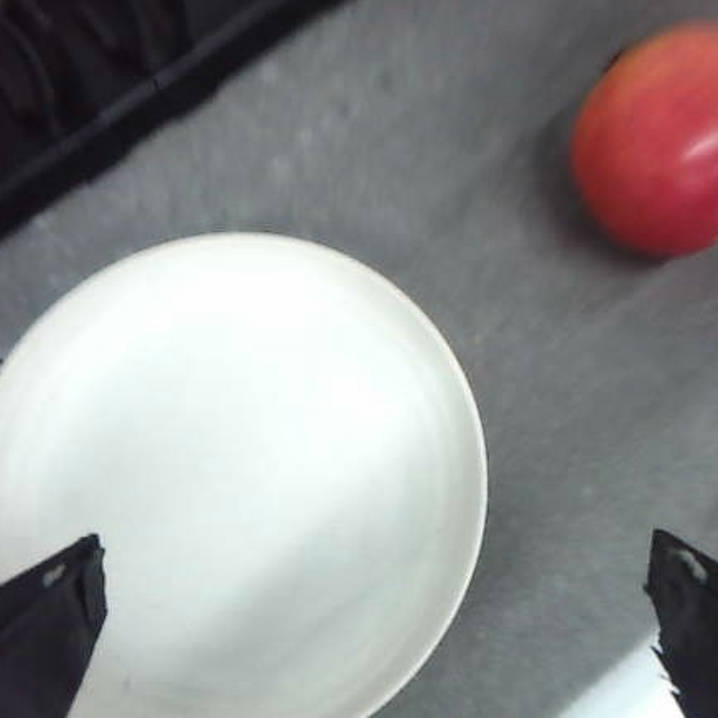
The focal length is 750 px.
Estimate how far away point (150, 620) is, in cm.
29.5
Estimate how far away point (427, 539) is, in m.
0.288
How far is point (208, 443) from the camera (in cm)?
31.3
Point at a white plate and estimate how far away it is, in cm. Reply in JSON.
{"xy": [237, 407], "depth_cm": 31.6}
